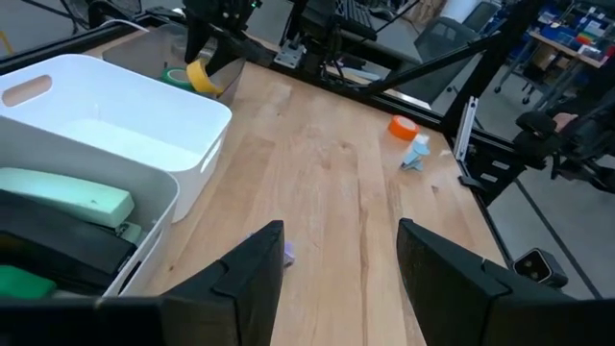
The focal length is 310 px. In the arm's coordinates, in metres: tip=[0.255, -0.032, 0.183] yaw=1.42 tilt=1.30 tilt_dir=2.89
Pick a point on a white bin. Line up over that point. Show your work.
White bin: pixel (103, 106)
Going straight down, the gripper lands: below the picture
Error right in the picture ≈ -0.223 m
Error up in the picture ≈ 0.277 m
Picture right, in the arm's axes = (cos(yaw), sin(yaw)) = (cos(1.42), sin(1.42)) = (0.150, 0.989)
Picture up, in the arm's axes = (-sin(yaw), cos(yaw)) = (-0.989, 0.150)
Move = error right * picture right + error up * picture up = -0.223 * (0.150, 0.989) + 0.277 * (-0.989, 0.150) = (-0.307, -0.179) m
New position = tip + move = (0.255, -0.032) + (-0.307, -0.179) = (-0.052, -0.211) m
Length of the move = sqrt((-0.307)^2 + (-0.179)^2) = 0.355 m
Already lined up (within 0.02 m)? 0.355 >= 0.02, so no
